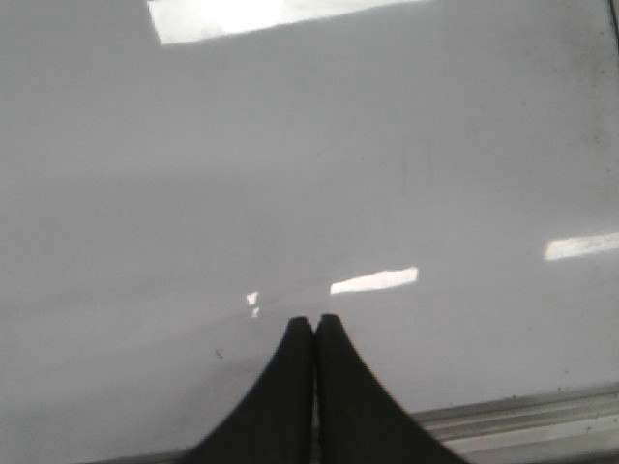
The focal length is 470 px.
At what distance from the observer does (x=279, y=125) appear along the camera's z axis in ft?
0.525

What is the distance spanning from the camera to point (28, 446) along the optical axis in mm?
148

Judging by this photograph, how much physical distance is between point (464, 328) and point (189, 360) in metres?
0.092

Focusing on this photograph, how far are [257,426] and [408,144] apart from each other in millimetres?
114

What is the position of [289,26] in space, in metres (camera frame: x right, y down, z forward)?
(-0.008, -0.066, 0.161)

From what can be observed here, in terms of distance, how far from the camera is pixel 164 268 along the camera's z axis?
155 mm

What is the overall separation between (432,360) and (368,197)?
59mm

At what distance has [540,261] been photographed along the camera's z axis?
0.162 meters

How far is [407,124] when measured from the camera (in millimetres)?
161

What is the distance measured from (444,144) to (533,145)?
3.0 centimetres

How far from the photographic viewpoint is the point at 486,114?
162 mm

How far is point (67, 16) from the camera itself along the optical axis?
0.157m

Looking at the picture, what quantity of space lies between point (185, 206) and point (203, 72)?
0.045 m

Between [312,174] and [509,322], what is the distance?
8.3 cm

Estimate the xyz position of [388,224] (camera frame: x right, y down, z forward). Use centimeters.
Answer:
(2.6, 0.1, 16.1)

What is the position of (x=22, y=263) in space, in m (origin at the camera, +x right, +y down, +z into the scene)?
(-0.093, 0.013, 0.153)

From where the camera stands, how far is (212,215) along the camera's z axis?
0.158 metres

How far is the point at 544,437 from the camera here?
16.0cm
